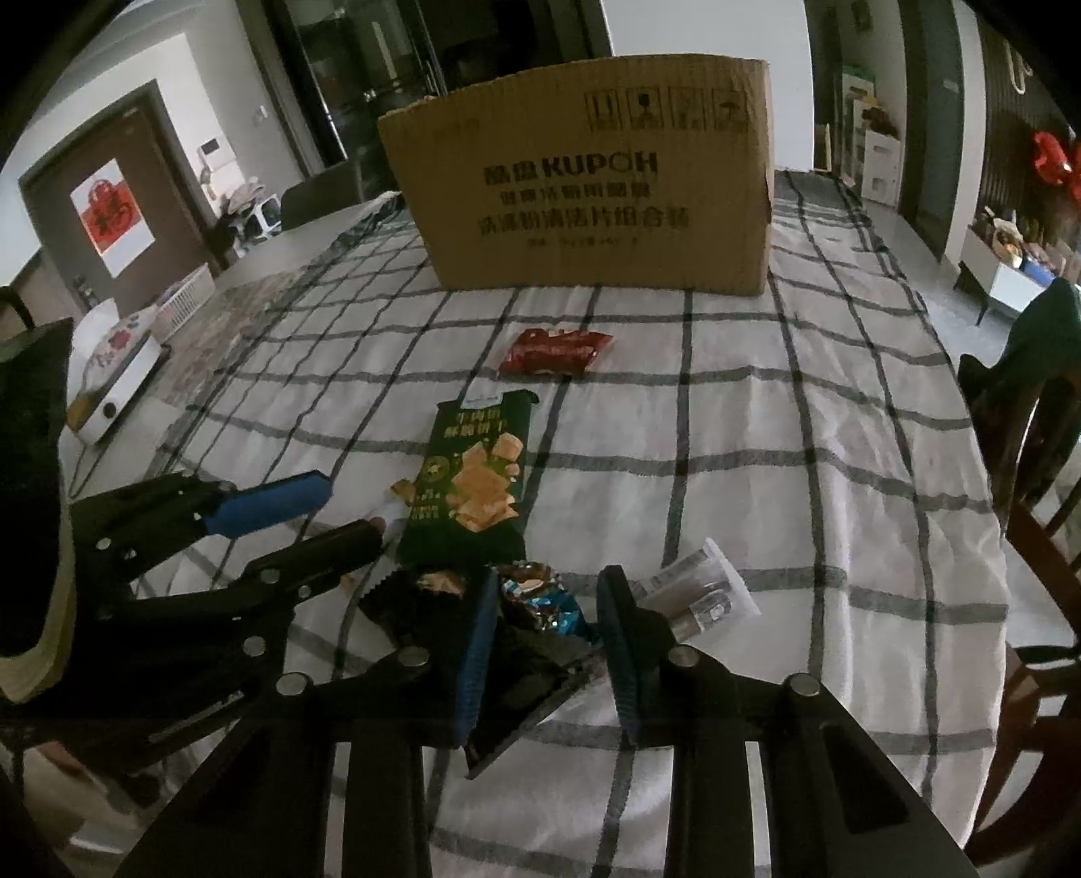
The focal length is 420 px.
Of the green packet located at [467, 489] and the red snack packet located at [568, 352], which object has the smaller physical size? the red snack packet
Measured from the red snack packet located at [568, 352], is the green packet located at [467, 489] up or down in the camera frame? down
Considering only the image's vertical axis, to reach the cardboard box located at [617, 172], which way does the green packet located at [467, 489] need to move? up
